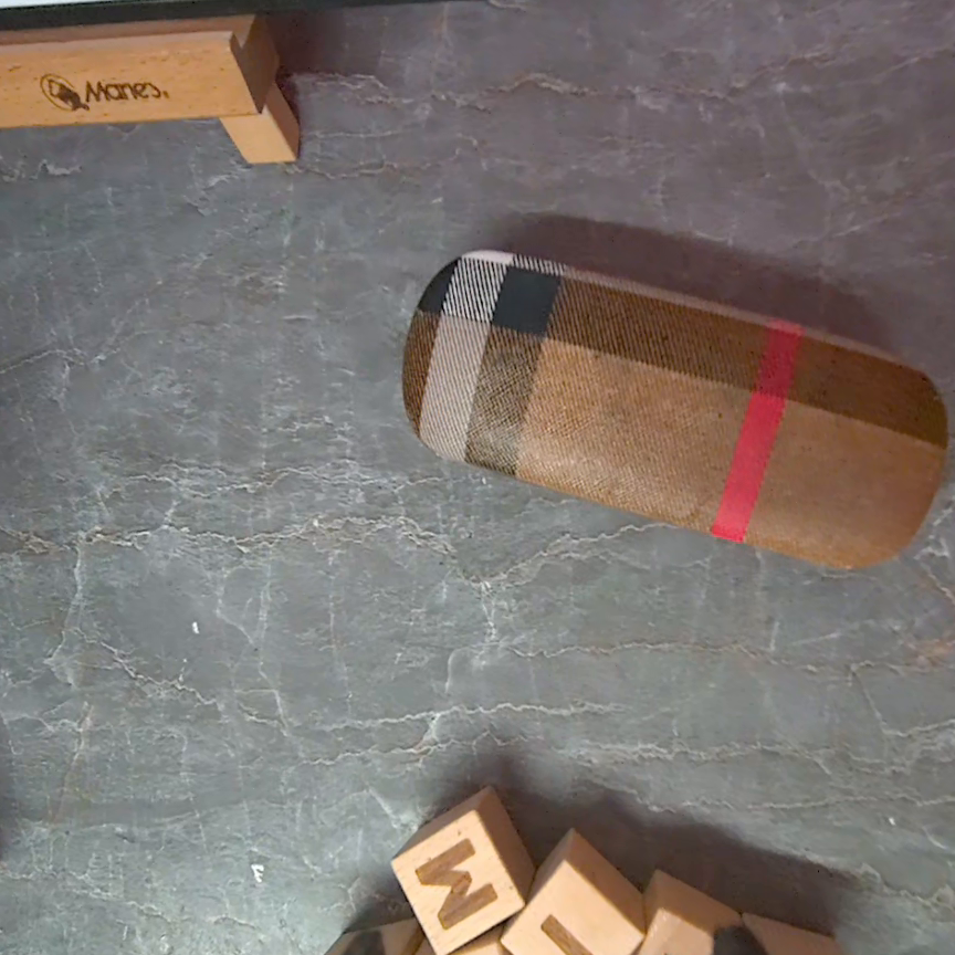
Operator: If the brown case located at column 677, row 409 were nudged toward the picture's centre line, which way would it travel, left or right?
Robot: Left.
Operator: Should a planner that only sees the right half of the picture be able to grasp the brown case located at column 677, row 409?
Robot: Yes.
